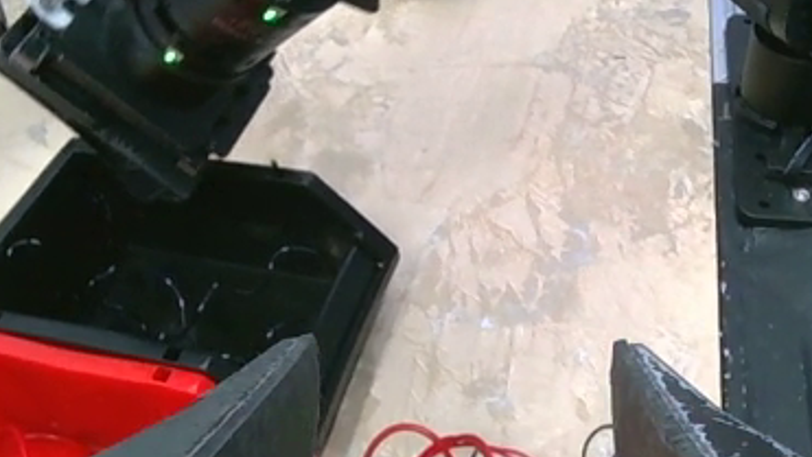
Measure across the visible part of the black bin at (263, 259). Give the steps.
Actual size ≈ 18.4 cm
Edges: (10, 212), (370, 321)
Apparent size = √((370 - 10)² + (321 - 212)²) = 376 px
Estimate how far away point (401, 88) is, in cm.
59.4
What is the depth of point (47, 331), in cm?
36.6
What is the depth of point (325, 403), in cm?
39.8
